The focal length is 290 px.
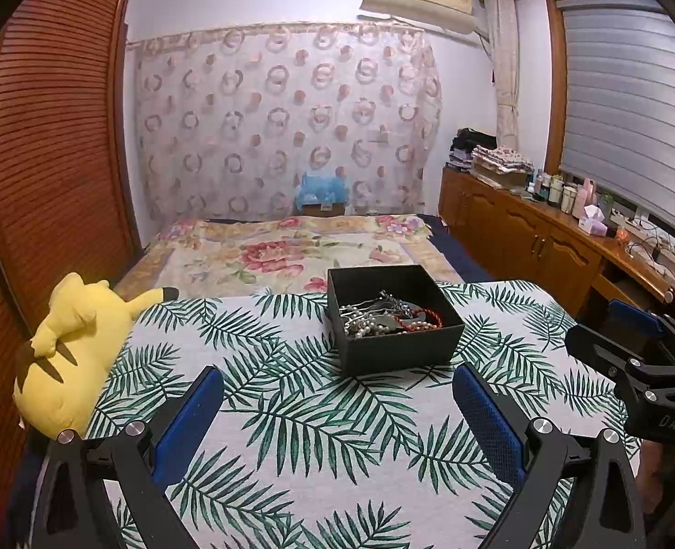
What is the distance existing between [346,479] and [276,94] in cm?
211.3

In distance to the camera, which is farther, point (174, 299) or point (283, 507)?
point (174, 299)

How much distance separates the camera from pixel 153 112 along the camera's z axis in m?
1.519

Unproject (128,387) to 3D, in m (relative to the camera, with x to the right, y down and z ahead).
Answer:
(-0.237, 0.123, 0.238)

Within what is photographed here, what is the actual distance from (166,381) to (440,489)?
0.954ft

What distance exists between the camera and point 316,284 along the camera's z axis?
3.164 feet

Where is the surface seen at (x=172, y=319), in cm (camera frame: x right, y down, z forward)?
(-22.8, 6.1, 34.4)

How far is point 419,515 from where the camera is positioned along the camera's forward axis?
156mm

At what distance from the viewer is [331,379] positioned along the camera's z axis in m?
0.281

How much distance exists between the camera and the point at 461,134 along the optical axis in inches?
74.11

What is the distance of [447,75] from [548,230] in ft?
4.814

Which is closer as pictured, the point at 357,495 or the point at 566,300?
the point at 357,495

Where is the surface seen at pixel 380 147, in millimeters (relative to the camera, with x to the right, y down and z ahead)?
(321, -952, 1971)

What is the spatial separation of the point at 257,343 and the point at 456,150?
2224 mm

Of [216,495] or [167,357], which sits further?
[167,357]

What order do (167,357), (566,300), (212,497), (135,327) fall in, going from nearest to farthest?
(212,497) < (167,357) < (135,327) < (566,300)

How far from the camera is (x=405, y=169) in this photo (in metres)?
2.058

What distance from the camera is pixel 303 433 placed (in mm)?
225

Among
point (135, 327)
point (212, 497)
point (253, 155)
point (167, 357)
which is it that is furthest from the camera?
point (253, 155)

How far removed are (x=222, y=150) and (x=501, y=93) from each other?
210.6cm

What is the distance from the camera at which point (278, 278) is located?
99.0 centimetres

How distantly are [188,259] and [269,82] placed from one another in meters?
1.398

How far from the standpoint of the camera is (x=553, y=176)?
1390mm
